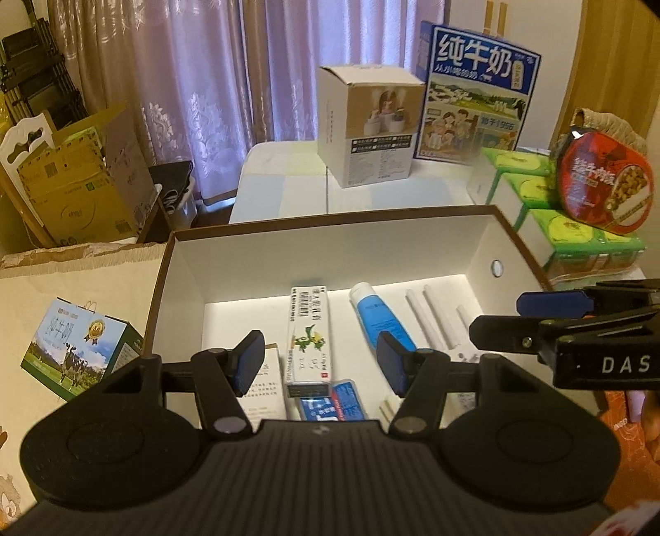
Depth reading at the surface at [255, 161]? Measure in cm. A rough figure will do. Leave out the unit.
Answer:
57
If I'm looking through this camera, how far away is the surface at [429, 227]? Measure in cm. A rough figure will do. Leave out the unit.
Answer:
31
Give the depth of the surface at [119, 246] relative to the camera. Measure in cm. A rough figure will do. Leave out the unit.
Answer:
83
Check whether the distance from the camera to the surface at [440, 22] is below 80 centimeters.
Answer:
No
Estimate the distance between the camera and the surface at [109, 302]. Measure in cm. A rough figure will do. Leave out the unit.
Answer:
68
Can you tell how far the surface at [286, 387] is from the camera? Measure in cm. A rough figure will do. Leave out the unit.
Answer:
24
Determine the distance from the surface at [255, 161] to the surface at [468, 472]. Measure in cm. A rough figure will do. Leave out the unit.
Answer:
60
